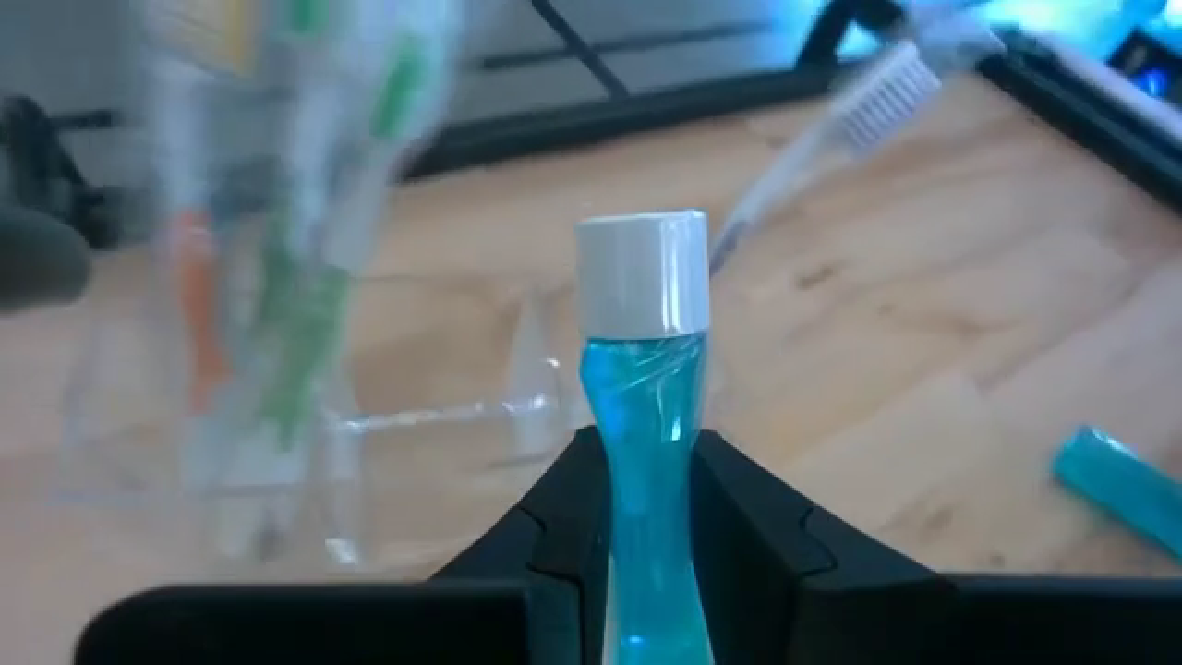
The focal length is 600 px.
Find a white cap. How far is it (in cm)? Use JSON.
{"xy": [641, 268], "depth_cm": 9.2}
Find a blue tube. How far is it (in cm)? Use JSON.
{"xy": [641, 375], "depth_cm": 9.2}
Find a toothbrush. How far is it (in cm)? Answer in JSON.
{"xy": [883, 98], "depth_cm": 17.0}
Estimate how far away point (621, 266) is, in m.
0.091
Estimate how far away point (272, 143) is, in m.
0.152
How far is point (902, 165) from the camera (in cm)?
43.8
